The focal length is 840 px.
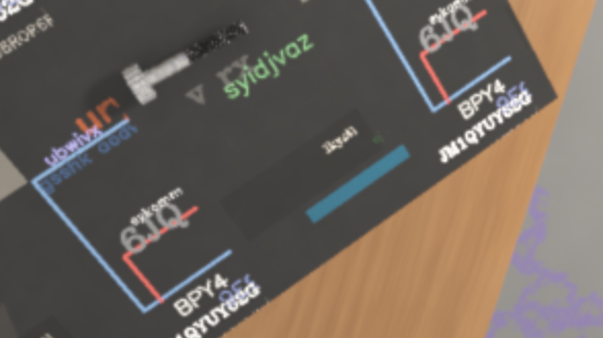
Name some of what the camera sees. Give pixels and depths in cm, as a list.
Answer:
- bolt (175, 64): 26.3 cm

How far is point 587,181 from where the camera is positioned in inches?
14.91

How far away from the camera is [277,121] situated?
0.929 feet

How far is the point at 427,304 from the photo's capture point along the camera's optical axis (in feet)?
1.240

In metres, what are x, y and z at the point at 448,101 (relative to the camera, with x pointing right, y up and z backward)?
(0.052, 0.024, -0.293)

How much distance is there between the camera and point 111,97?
0.888 feet

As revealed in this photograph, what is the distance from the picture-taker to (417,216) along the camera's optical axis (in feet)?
1.197

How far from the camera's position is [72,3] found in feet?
0.856

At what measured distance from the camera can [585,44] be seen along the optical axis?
35.9 cm

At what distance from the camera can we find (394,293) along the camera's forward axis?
1.224 feet
